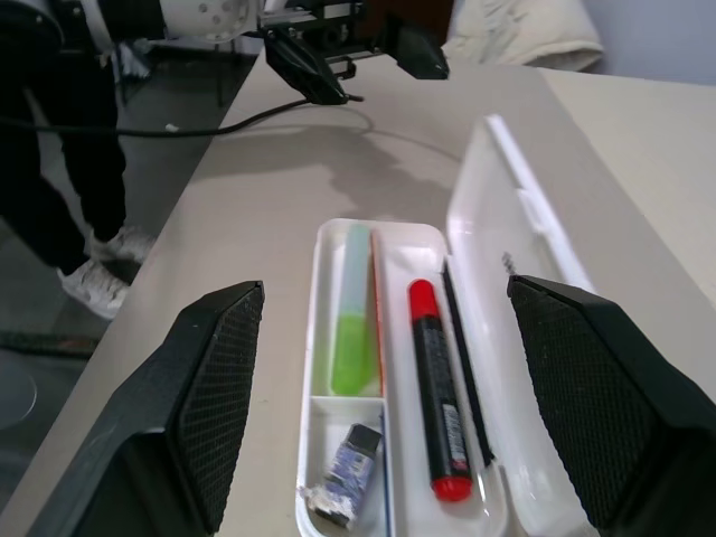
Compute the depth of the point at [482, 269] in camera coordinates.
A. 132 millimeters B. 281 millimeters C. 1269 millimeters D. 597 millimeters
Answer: B
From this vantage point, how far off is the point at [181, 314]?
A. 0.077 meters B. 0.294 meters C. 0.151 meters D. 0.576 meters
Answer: A
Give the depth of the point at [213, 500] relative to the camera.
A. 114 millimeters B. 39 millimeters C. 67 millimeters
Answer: C
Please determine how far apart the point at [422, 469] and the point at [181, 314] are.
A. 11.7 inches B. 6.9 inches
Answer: B
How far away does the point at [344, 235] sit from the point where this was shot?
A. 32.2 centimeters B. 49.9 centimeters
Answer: A
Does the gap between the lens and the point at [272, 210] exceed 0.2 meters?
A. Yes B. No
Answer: A
